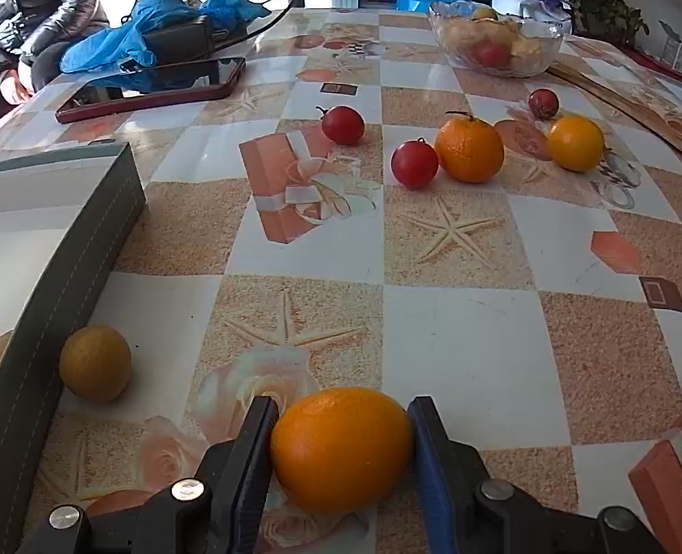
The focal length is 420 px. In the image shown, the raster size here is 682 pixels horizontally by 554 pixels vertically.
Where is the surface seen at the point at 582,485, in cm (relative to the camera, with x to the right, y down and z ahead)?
(7.7, 6.4, 10.6)

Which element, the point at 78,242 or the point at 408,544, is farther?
the point at 78,242

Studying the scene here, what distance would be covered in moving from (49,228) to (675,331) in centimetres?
31.0

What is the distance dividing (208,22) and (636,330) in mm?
415

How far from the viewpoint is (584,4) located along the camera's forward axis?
1.451 metres

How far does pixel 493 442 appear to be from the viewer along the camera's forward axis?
0.386ft

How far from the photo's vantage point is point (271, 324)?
147 mm

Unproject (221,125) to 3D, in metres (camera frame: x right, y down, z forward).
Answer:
(-0.076, -0.098, 0.251)

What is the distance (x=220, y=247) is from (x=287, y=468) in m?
0.108

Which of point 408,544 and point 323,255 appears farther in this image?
point 323,255

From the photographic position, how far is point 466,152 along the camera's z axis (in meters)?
0.192

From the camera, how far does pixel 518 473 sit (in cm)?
11.0

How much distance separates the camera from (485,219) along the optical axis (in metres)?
0.188

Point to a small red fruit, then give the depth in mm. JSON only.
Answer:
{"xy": [542, 102], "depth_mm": 258}

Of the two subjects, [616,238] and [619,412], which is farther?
[616,238]

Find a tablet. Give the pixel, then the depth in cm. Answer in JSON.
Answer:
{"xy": [152, 89], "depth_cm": 28.9}

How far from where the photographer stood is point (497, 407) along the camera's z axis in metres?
0.126

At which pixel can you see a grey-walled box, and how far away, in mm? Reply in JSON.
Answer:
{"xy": [75, 275], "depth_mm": 136}

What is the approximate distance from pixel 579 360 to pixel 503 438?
0.152ft

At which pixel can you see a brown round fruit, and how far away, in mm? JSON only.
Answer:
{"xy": [94, 363], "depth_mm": 114}

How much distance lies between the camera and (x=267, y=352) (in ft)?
0.459

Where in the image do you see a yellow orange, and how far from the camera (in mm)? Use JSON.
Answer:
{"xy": [574, 143], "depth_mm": 206}
